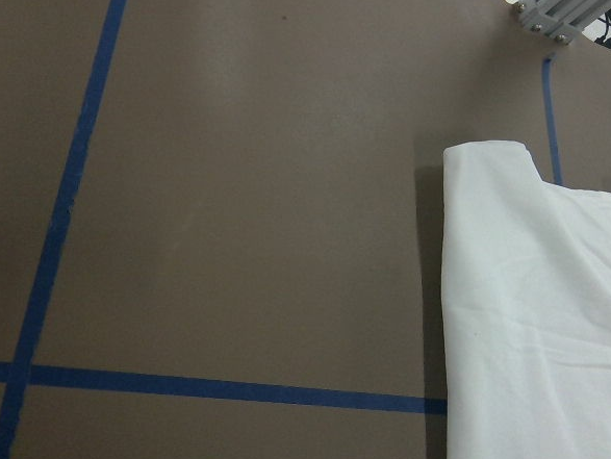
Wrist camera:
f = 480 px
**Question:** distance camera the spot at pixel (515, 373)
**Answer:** Approx. 34.2 cm

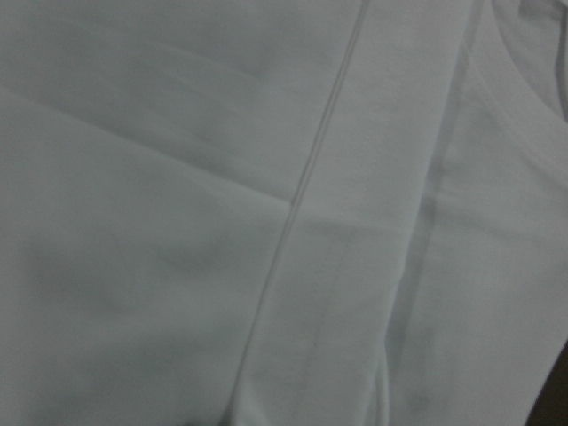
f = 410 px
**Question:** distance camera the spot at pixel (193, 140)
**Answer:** Approx. 15.9 cm

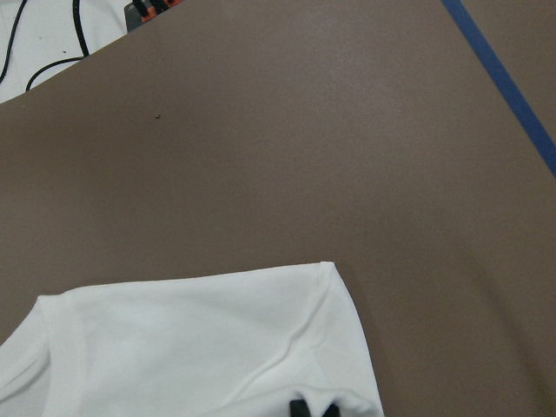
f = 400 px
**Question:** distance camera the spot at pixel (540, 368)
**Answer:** Approx. 21.6 cm

